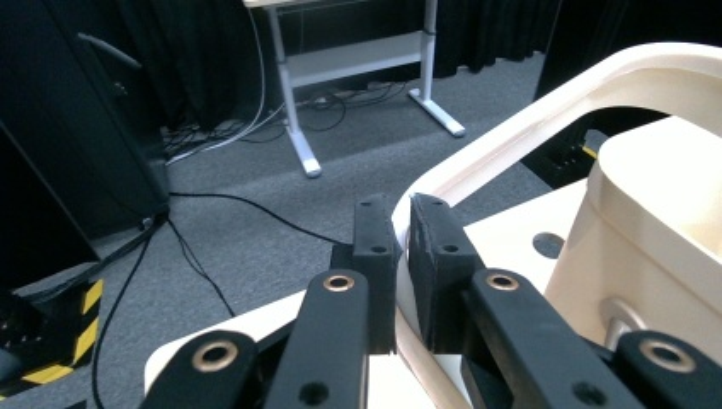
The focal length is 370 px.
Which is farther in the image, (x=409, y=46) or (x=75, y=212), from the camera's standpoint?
(x=409, y=46)

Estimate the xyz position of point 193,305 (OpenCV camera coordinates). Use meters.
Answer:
(-0.549, 0.326, 1.196)

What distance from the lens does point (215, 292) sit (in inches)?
48.37

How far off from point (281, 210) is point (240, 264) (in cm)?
28.8

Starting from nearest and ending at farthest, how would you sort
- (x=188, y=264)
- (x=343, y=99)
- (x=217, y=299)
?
1. (x=217, y=299)
2. (x=188, y=264)
3. (x=343, y=99)

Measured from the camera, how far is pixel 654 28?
1180mm

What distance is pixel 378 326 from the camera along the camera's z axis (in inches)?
3.22

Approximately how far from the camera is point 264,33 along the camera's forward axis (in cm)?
170.4

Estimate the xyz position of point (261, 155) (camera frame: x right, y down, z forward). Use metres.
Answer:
(-0.483, -0.238, 1.772)

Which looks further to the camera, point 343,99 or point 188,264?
point 343,99

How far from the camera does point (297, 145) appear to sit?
1764 millimetres

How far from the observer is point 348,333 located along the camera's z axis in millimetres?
58

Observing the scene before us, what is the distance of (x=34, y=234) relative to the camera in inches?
41.07

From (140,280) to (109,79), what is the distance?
66.1cm

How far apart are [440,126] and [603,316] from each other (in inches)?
68.97

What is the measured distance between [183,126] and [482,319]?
2127 mm

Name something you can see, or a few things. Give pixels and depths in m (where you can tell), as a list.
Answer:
- bin (656,230): 0.170 m
- white metal stand (358,63): 1.816 m
- ring (547,111)

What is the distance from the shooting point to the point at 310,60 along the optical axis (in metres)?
1.72
